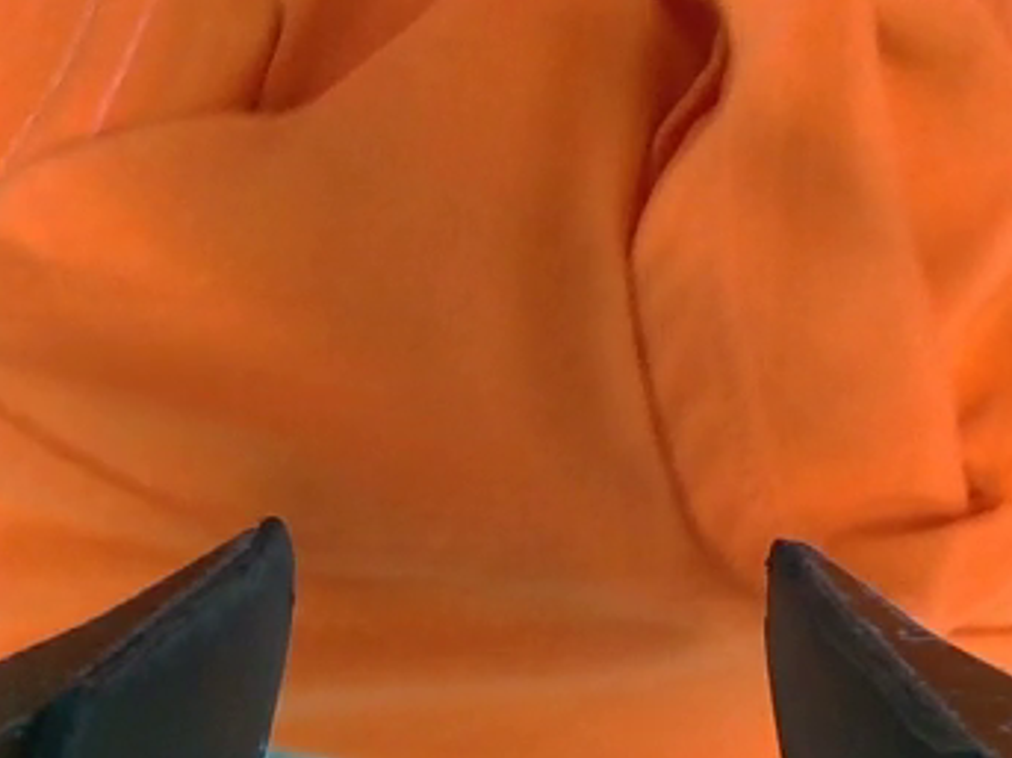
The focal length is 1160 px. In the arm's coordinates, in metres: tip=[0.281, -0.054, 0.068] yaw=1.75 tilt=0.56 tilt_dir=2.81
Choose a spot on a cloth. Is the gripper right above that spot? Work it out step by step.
Cloth: at (553, 157)
Going straight down, the gripper lands at: (460, 434)
Gap right in the picture: about 0.016 m
Gap up in the picture: about 0.044 m
Picture right, in the arm's axes = (cos(yaw), sin(yaw)) = (cos(1.75), sin(1.75)) = (-0.178, 0.984)
Picture up, in the arm's axes = (-sin(yaw), cos(yaw)) = (-0.984, -0.178)
Move = gap right * picture right + gap up * picture up = 0.016 * (-0.178, 0.984) + 0.044 * (-0.984, -0.178) = (-0.046, 0.008) m
New position = tip + move = (0.281, -0.054) + (-0.046, 0.008) = (0.235, -0.046) m
Distance to move = sqrt((-0.046)^2 + 0.008^2) = 0.047 m
Lined up (within 0.02 m)? 0.047 >= 0.02, so no
